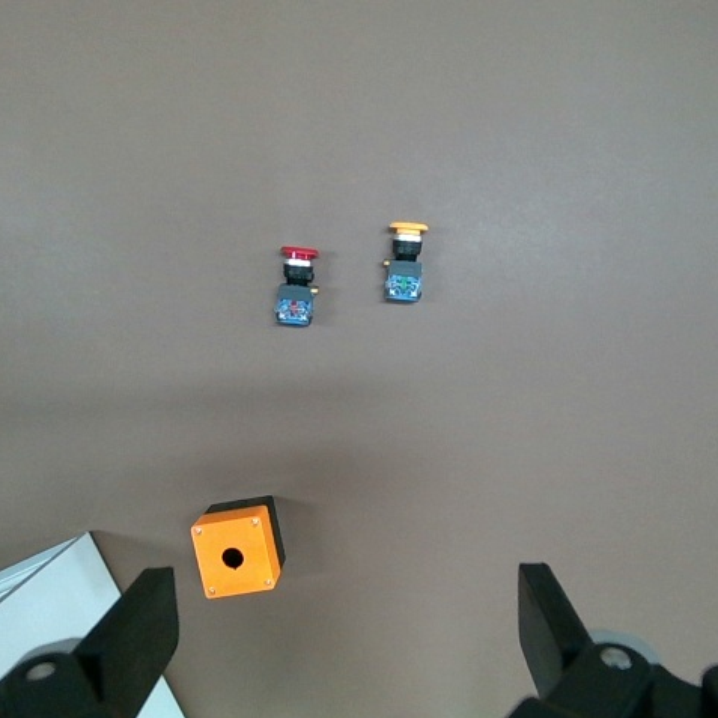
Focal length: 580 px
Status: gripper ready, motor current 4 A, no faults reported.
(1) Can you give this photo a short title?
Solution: Button parts on a plain surface
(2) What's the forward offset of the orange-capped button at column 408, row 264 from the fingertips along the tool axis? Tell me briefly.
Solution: I'd say 42.7 centimeters.
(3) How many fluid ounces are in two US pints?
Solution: There are 32 US fluid ounces in two US pints.
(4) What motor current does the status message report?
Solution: The status message reports a motor current of 4 A.
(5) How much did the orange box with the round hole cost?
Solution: Can't tell from the photo.
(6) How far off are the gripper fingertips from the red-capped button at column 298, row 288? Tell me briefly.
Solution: Distance is 44.4 centimeters.
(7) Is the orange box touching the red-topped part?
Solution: No, there is a clear gap between them.
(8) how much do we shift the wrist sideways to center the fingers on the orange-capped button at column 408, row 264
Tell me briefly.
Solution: Something like 3.7 centimeters to the right.
